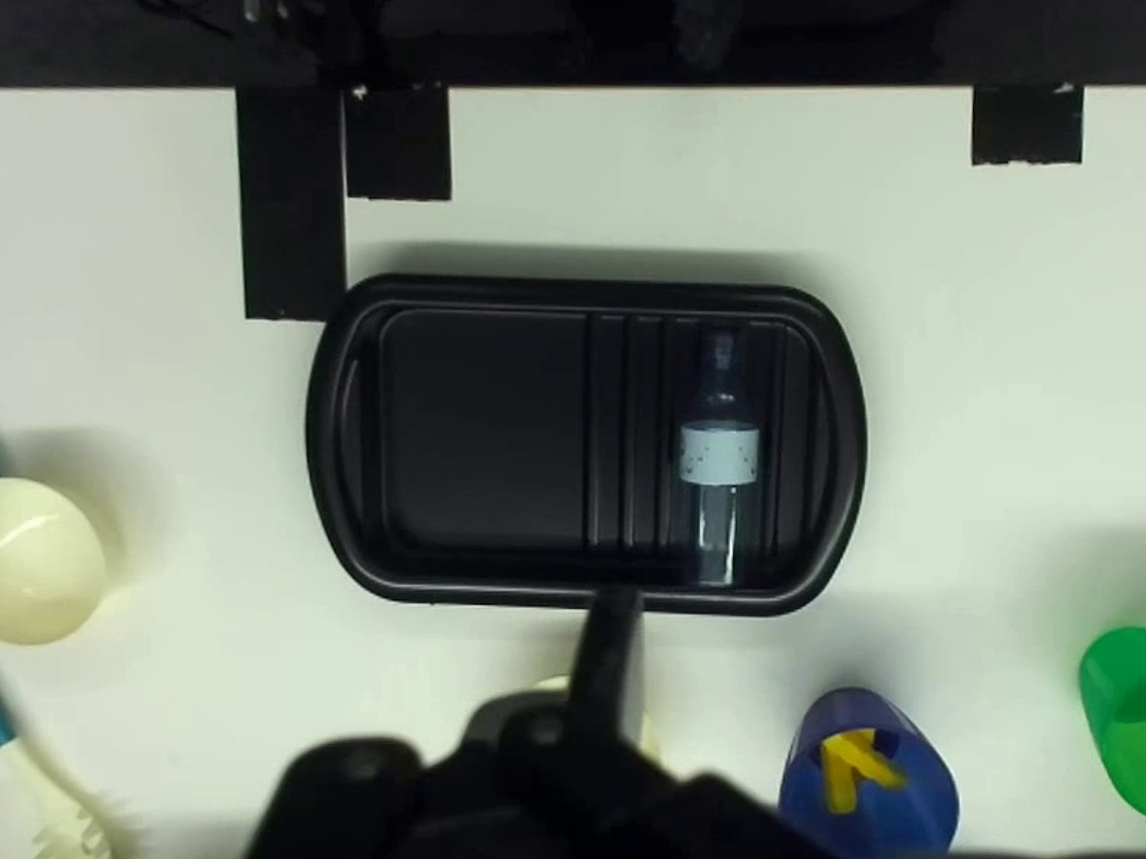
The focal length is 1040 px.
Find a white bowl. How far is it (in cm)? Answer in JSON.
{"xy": [14, 544], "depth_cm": 51.2}
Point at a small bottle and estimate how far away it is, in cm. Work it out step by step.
Position in the image: (716, 466)
Endpoints: (713, 586), (722, 333)
Size in the image = √((722 - 713)² + (586 - 333)²) = 253 px
Physical size ≈ 11.8 cm
Depth = focal length · physical size / size in the image = 1040 · 11.8 / 253 = 48.5 cm
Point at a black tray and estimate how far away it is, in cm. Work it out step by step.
Position in the image: (501, 388)
Endpoints: (307, 436), (864, 454)
Size in the image = √((864 - 307)² + (454 - 436)²) = 557 px
Physical size ≈ 25.8 cm
Depth = focal length · physical size / size in the image = 1040 · 25.8 / 557 = 48.2 cm
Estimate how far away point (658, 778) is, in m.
0.098
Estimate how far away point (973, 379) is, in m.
0.496
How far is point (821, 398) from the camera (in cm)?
49.2
